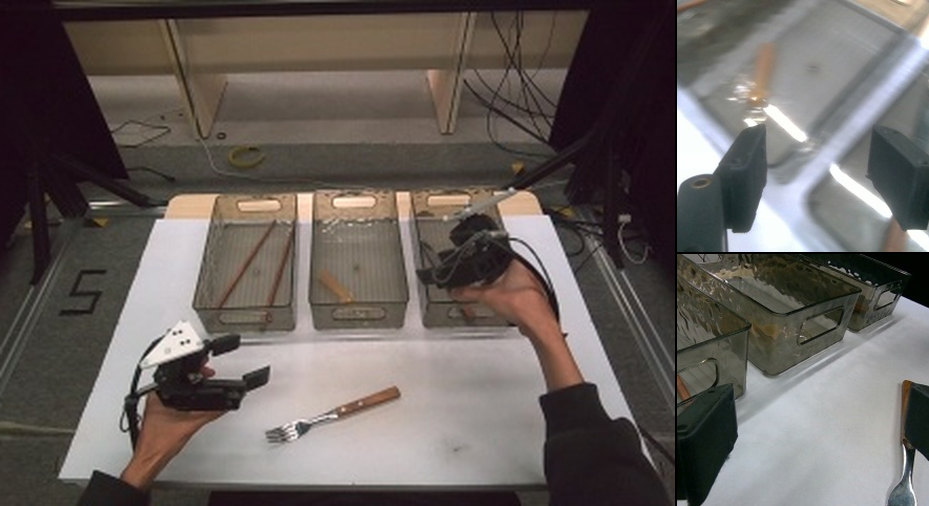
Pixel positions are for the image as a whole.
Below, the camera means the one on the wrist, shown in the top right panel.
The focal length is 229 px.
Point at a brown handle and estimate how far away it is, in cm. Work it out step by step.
Location: (895, 238)
Edge pixels: (887, 235), (907, 236)
Span in pixels = √((907 - 887)² + (236 - 235)²) = 20 px
Real span ≈ 1.7 cm
Depth = focal length × real span / span in pixels = 229 × 1.7 / 20 = 19.5 cm
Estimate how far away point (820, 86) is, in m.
0.275
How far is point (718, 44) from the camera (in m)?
0.315
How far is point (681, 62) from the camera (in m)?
0.306
